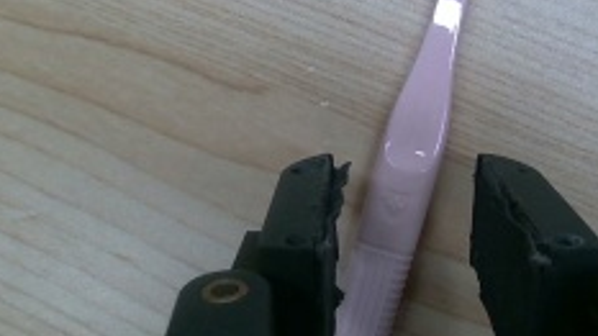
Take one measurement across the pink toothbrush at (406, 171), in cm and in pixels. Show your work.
Real size ≈ 1.3 cm
Endpoints: (376, 163), (435, 179)
Size in pixels = √((435 − 376)² + (179 − 163)²) = 61 px
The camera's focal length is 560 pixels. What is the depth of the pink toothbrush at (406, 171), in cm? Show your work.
Distance from the camera = focal length × real size / size in pixels = 560 × 1.3 / 61 = 11.9 cm
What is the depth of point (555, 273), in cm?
7.1
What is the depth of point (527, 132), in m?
0.114
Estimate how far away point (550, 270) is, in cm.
7.1
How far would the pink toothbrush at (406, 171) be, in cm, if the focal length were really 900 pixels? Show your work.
Distance from the camera = focal length × real size / size in pixels = 900 × 1.3 / 61 = 19.2 cm
